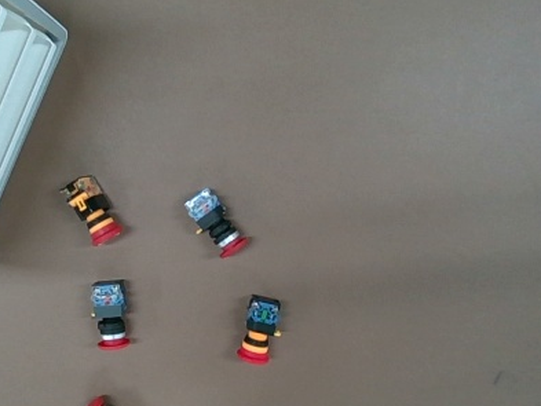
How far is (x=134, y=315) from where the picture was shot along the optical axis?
61.7 centimetres

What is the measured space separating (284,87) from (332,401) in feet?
1.24

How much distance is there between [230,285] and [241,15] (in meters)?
0.30

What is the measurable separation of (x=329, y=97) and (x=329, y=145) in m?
0.05

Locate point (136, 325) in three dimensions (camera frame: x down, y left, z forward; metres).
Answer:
(0.147, 0.160, 0.618)

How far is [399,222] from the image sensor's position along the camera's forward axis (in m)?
0.64

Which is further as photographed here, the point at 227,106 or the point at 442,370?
the point at 442,370

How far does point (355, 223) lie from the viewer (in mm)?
634

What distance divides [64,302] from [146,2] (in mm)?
355

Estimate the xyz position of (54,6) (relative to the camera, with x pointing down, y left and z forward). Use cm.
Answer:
(-21.6, 23.8, 58.0)

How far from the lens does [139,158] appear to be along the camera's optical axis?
60.3cm

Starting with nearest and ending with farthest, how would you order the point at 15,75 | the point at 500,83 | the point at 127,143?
1. the point at 15,75
2. the point at 127,143
3. the point at 500,83

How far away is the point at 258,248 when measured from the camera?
625 millimetres

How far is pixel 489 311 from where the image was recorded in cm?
66.0

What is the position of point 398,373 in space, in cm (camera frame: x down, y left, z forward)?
(20.9, -15.5, 65.5)

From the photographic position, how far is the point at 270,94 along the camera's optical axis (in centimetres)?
61.2

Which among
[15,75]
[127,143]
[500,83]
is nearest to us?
[15,75]

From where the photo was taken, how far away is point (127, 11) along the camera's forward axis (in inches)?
23.16

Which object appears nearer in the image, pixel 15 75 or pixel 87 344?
pixel 15 75

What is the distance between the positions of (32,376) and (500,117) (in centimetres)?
62.9

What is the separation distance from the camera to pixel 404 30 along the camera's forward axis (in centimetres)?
62.2

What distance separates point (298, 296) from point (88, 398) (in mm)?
286

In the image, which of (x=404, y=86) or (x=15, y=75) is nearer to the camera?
(x=15, y=75)
